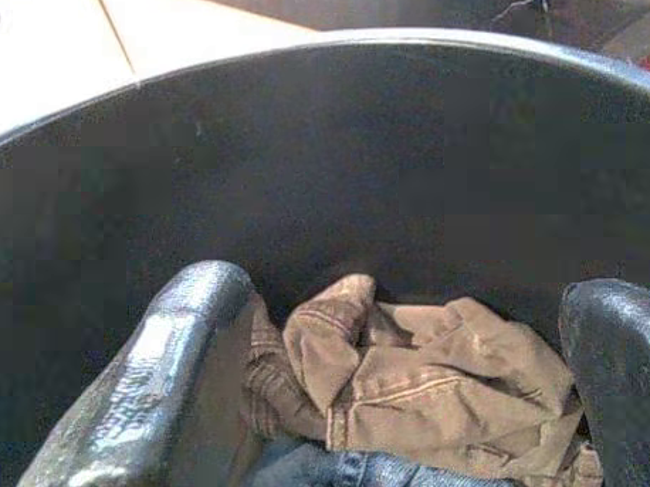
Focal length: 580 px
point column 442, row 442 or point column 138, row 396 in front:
point column 138, row 396
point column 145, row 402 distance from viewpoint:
6 centimetres
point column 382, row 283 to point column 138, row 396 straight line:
26 centimetres
